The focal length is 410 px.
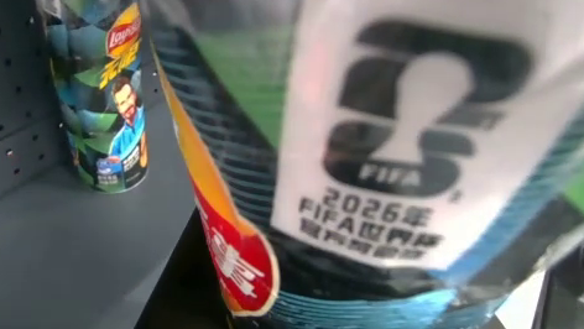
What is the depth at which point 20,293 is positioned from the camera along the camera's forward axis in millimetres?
283

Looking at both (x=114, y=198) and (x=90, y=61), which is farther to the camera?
(x=114, y=198)

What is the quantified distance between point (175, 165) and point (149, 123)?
6.8cm

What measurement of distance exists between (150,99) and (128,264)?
19.9cm

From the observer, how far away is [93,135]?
0.983ft

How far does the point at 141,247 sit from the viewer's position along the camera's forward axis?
0.34 metres

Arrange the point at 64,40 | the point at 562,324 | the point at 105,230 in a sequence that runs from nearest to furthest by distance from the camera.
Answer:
1. the point at 64,40
2. the point at 105,230
3. the point at 562,324

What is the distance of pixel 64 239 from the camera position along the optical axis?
0.32 metres

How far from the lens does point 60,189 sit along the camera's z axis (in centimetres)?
35.6

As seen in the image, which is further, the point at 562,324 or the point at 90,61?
the point at 562,324

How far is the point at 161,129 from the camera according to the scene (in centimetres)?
44.1

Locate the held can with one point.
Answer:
(392, 175)

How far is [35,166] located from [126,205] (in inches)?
3.32

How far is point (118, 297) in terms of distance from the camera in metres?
0.30

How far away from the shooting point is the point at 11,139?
12.23 inches

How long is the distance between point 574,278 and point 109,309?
1.739 feet

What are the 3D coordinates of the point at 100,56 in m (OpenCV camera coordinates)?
(-0.121, -0.069, 0.258)

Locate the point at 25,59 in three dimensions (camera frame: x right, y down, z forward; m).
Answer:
(-0.194, -0.076, 0.292)
